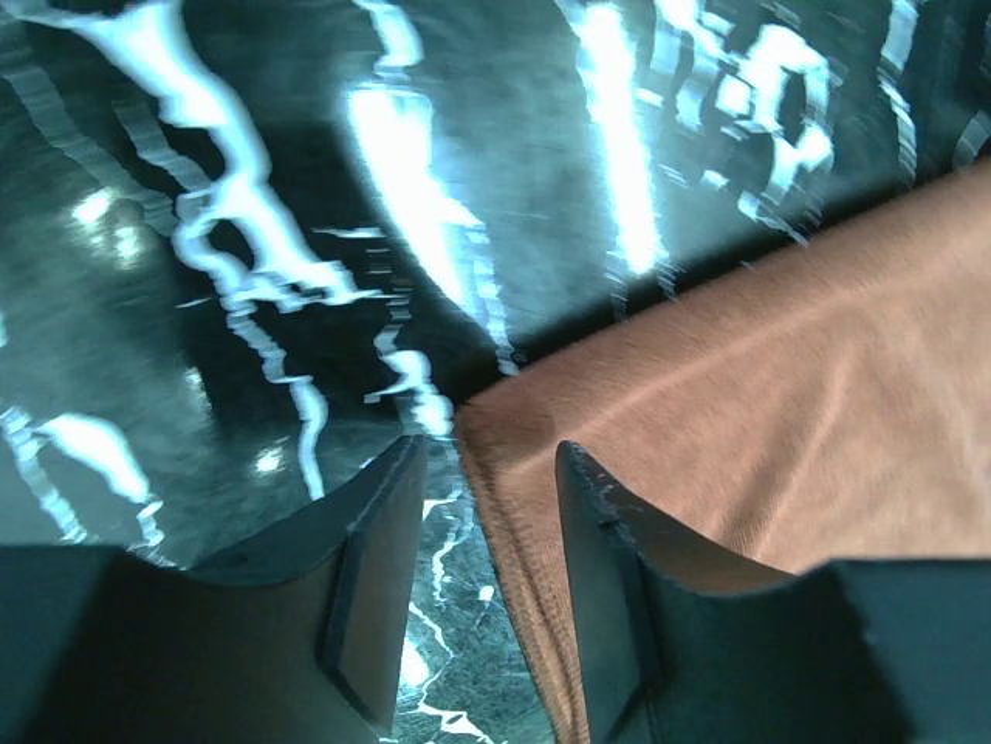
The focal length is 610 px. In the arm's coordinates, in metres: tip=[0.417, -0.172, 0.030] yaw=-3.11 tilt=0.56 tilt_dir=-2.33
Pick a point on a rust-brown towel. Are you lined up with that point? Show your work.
Rust-brown towel: pixel (799, 406)
Where the gripper would land: (472, 432)
Gap right in the image ~ 0.128 m
Gap up in the image ~ -0.023 m, ignoring height (the point only appears above the landing spot because of the viewpoint)
Image right, in the arm's axes = (cos(yaw), sin(yaw)) = (cos(-3.11), sin(-3.11)) = (-1.000, -0.032)
Image up, in the arm's axes = (-sin(yaw), cos(yaw)) = (0.032, -1.000)
Move = gap right * image right + gap up * image up = 0.128 * (-1.000, -0.032) + (-0.023) * (0.032, -1.000) = (-0.129, 0.019) m
Target = tip + move = (0.417, -0.172) + (-0.129, 0.019) = (0.288, -0.153) m
Length of the move = sqrt((-0.129)**2 + 0.019**2) = 0.130 m
Lined up (within 0.02 m)? 0.130 >= 0.02, so no
